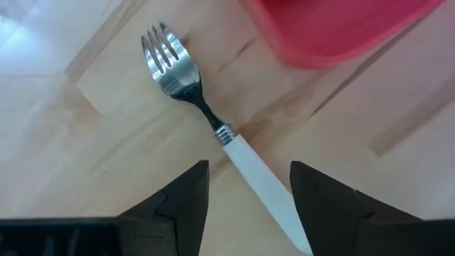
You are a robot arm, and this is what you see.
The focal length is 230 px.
If you want to line up with the red bin @ column 341, row 28, is it a left or a right move? Reply in plain English. For alignment with the red bin @ column 341, row 28, the direction of travel is right.
Work out how far left or right the white handle @ column 257, row 175 is from the claw. Reply in plain English. The side offset from the fingertips to the white handle @ column 257, row 175 works out to 0.6 centimetres to the right.
How much up or down, in tool terms, separates the jaws' aim from the red bin @ column 341, row 28? Reply in plain English. On the wrist cam picture, the red bin @ column 341, row 28 is away from where the fingers aim, vertically, by 6.5 centimetres up.
In its own camera frame, must the tool tip rise or drop to point straight at the white handle @ column 257, row 175? Reply in plain English. In the camera picture, the jaws need to travel toward the white handle @ column 257, row 175 by going down.
Along the approach axis only, how far from the fingertips to the red bin @ column 341, row 28? Reply in plain English. In the gripper's forward direction, the gap from the tips to the red bin @ column 341, row 28 measures 4.2 centimetres.
